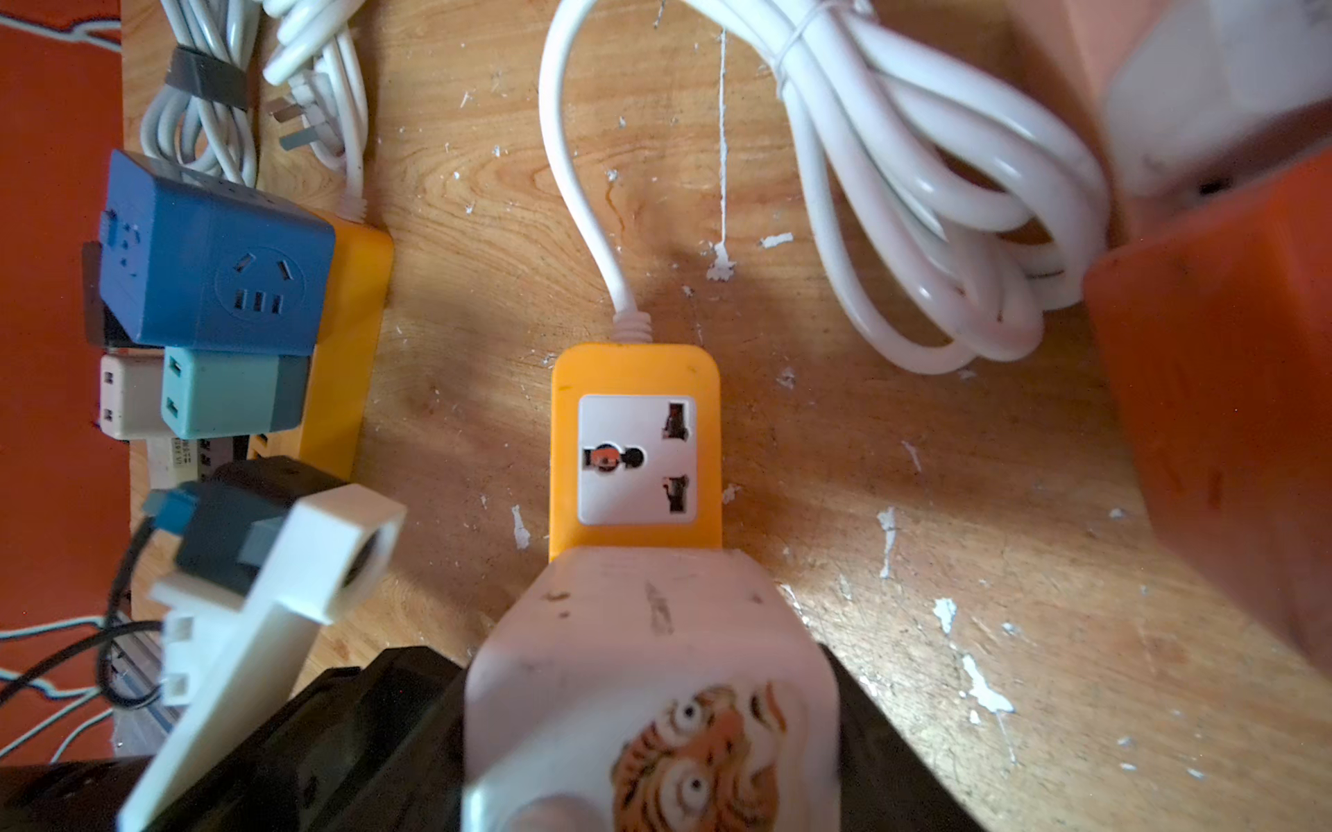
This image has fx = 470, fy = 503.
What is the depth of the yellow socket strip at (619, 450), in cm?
12.7
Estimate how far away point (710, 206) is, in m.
0.164
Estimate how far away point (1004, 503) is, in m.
0.131
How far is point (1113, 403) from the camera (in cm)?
12.0
